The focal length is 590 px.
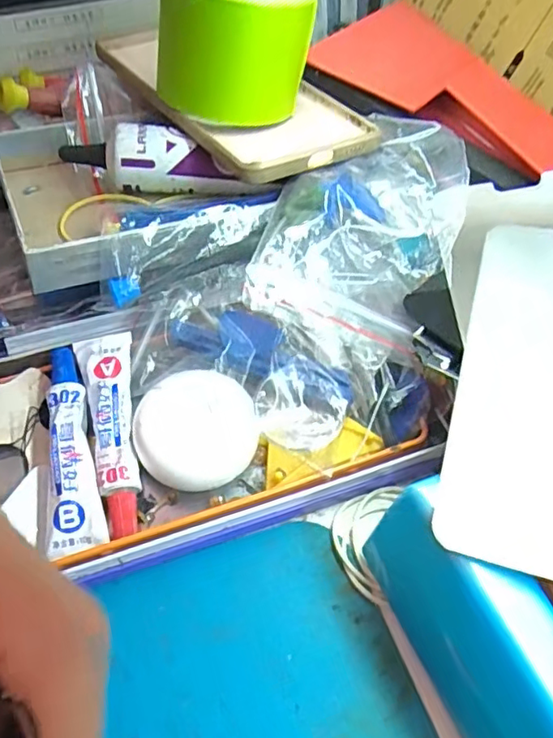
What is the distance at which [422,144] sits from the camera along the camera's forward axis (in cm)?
26.2

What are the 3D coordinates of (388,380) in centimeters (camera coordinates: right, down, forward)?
(4.3, 0.5, 23.2)

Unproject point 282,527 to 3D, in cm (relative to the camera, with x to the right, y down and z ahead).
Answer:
(0.2, 5.9, 21.6)

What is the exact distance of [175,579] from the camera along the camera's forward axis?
0.200m

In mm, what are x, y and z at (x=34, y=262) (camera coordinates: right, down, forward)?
(-94, -41, 221)

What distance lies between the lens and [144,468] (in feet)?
0.701

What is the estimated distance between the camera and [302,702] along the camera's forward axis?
0.181 meters

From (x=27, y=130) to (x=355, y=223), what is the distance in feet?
0.551

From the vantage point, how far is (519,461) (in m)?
0.181

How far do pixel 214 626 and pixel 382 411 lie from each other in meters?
0.101

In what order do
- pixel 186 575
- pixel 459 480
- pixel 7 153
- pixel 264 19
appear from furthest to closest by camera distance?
1. pixel 7 153
2. pixel 264 19
3. pixel 186 575
4. pixel 459 480

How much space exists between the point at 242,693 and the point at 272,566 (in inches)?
1.65

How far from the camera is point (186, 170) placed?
0.877 ft

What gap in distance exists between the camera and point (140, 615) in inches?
7.48

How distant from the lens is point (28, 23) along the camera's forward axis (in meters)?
0.329

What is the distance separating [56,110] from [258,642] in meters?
0.267

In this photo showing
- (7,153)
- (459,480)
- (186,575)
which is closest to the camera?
(459,480)

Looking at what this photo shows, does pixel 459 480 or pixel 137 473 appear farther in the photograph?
pixel 137 473

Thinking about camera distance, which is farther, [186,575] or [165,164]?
[165,164]

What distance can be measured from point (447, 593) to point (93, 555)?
0.111 metres

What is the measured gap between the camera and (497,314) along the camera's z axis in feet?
0.720

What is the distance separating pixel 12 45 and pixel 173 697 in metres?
0.349

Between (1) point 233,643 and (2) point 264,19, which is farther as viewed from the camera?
(2) point 264,19
